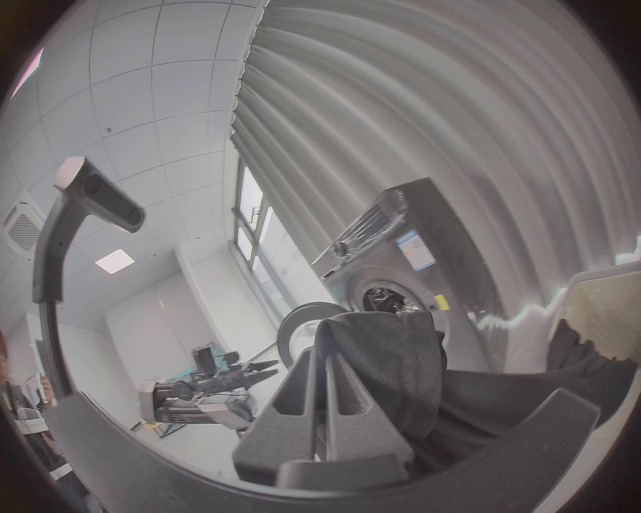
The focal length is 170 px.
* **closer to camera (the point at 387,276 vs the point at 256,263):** The point at 387,276
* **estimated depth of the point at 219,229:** 344 cm
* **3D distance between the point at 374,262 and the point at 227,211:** 343 cm
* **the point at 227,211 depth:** 317 cm
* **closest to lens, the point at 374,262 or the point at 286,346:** The point at 374,262
